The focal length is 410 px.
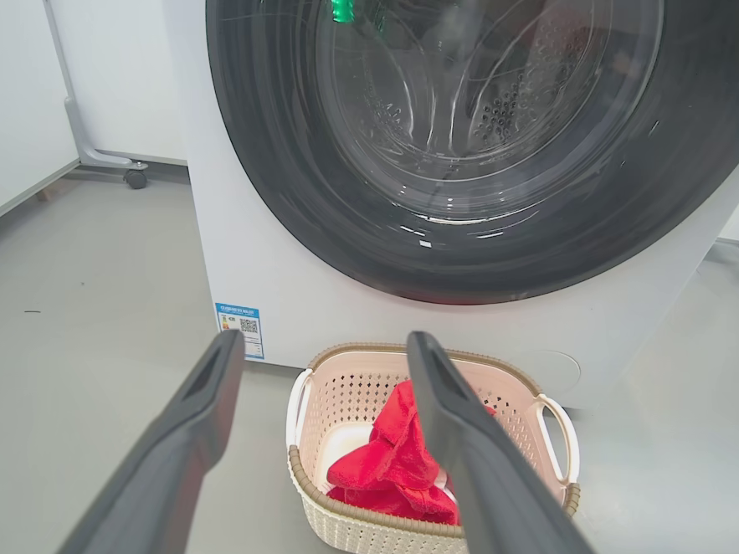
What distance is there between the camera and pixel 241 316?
22.05 inches

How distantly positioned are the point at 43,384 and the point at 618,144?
77.4cm

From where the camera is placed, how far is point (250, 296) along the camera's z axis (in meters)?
0.539

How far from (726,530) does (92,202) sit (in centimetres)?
138.0

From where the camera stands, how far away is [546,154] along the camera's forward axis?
0.435 m

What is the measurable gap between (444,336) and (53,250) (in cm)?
84.5

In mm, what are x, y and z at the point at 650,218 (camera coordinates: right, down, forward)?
(249, -51, 385)

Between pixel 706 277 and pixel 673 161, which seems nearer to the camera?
pixel 673 161

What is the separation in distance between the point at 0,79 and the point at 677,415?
1380 millimetres

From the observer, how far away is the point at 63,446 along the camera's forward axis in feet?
1.581

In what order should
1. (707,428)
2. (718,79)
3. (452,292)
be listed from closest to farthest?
(718,79), (452,292), (707,428)

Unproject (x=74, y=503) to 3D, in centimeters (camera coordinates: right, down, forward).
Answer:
(-34.4, 26.5, 42.9)

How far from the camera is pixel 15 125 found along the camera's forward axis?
2.697ft

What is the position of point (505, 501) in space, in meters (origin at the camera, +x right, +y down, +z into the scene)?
(0.020, 0.034, 0.060)

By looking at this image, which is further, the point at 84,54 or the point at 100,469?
the point at 84,54

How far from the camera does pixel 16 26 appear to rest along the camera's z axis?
787 millimetres

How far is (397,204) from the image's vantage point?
44.7 cm

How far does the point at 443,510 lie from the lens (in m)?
0.386

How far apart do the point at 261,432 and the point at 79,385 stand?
290 millimetres

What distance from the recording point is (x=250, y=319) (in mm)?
562

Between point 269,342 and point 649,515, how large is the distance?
0.542 m

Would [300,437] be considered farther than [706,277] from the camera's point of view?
No

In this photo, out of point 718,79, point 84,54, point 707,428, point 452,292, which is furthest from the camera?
point 84,54
